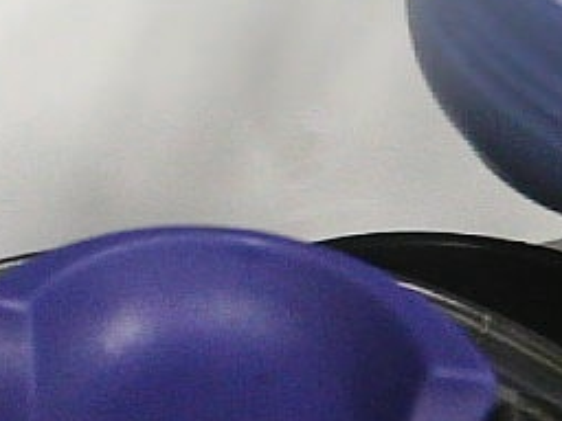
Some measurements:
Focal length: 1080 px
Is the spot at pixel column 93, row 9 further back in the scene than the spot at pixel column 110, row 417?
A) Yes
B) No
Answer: A)
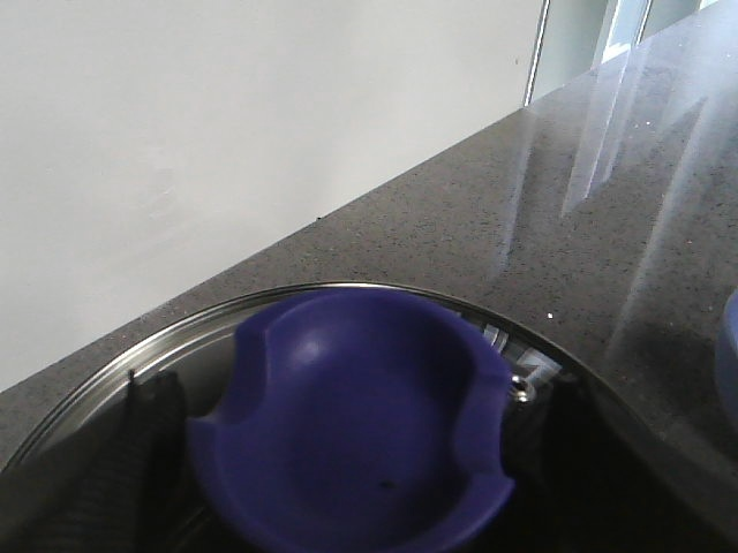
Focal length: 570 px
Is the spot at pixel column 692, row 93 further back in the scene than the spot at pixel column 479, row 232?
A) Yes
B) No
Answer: A)
